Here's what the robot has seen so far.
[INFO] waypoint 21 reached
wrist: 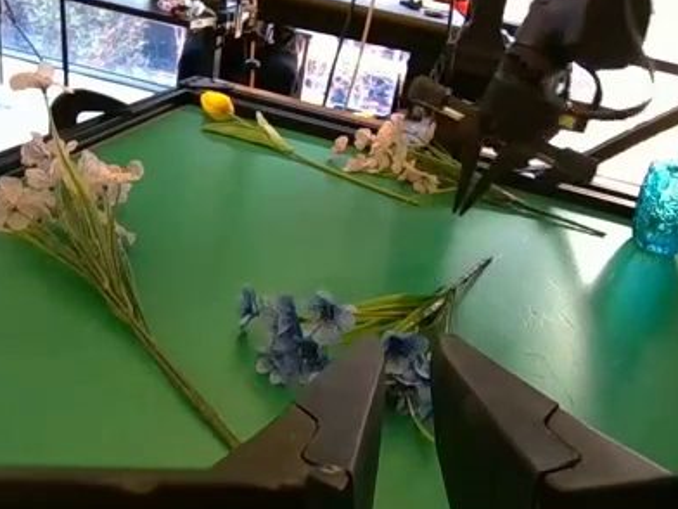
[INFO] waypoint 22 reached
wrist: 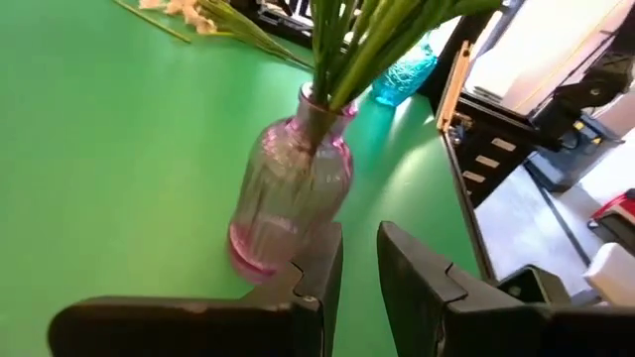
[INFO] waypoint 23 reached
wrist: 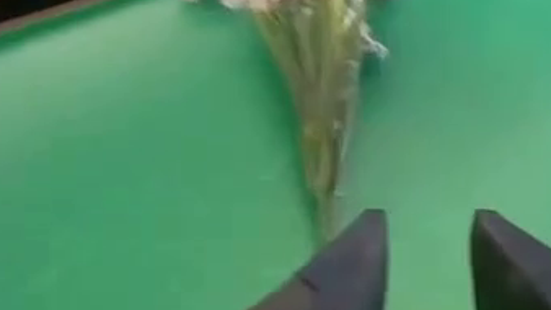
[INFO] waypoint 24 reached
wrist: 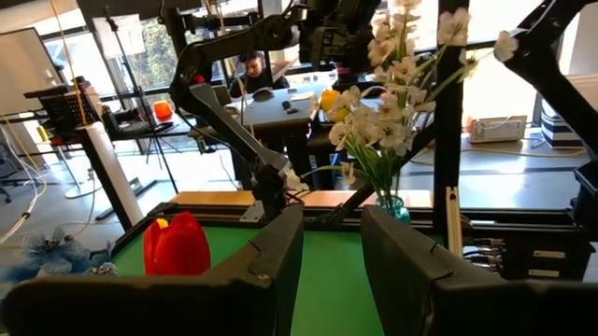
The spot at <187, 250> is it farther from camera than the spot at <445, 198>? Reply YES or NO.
NO.
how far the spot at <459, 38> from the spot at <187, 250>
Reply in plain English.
roughly 18.4 inches
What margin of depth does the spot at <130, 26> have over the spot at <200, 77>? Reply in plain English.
By about 103.4 inches.
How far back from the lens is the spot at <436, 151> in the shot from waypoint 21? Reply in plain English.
I'd estimate 27.7 inches.
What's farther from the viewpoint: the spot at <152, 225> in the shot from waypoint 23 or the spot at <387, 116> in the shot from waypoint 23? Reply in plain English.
The spot at <387, 116> in the shot from waypoint 23, by depth.
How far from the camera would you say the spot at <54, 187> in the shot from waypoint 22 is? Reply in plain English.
The camera is 8.5 inches from the spot at <54, 187> in the shot from waypoint 22.
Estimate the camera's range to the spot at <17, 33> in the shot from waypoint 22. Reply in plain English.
Somewhere near 12.7 inches.
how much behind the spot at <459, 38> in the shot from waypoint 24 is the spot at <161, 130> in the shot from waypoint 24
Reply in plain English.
The gap is 79.5 inches.
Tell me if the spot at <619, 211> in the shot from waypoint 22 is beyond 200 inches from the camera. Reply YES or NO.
NO.
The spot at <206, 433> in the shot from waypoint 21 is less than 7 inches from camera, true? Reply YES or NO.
NO.
